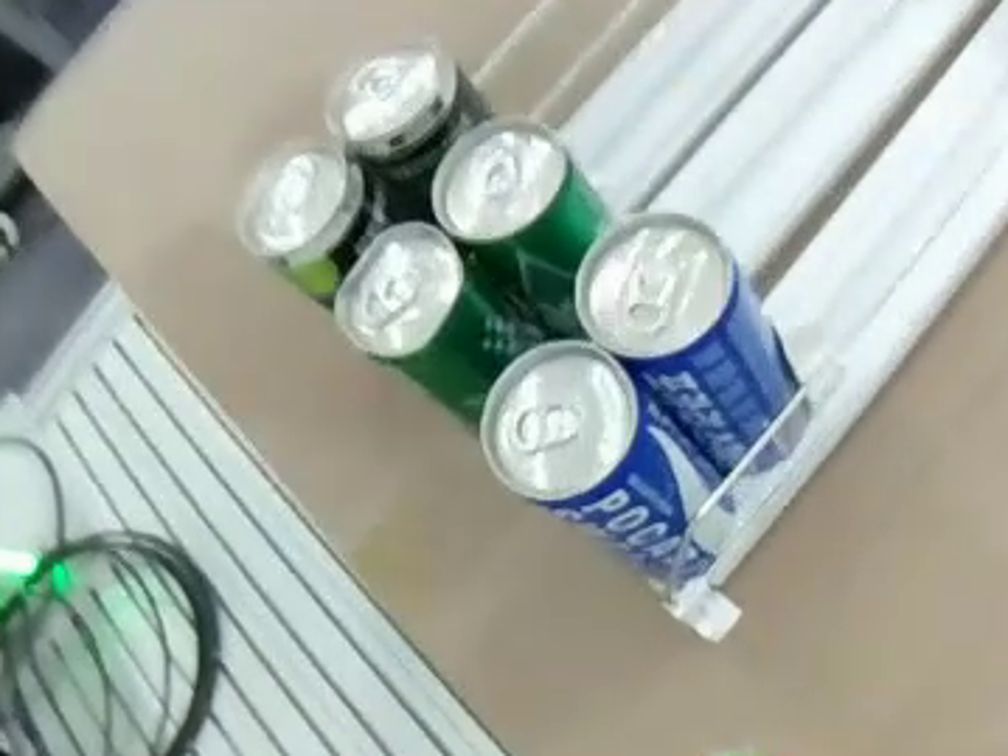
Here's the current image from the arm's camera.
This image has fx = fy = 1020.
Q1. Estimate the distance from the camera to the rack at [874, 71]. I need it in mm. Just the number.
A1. 441

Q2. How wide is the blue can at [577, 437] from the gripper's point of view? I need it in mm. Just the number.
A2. 45

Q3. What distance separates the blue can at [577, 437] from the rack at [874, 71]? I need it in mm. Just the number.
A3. 283

